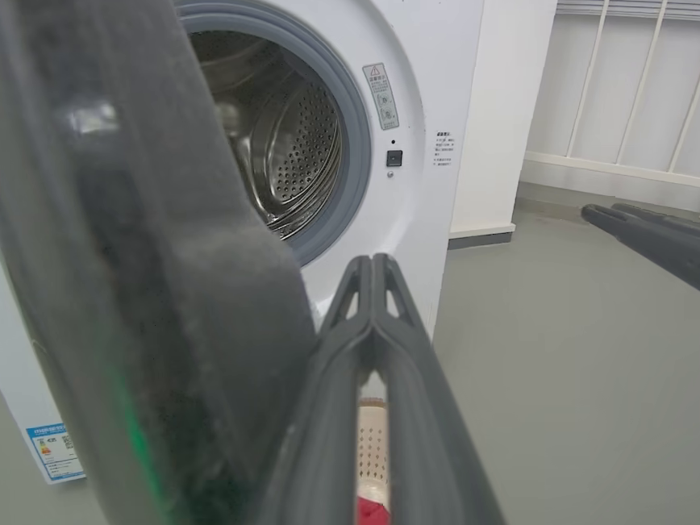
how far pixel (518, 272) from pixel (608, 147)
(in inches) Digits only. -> 40.4
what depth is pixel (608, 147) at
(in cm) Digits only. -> 172.5
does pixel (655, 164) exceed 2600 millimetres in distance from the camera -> nope
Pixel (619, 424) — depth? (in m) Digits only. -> 0.728
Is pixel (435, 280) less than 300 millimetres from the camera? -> nope
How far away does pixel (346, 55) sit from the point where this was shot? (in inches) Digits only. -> 17.8
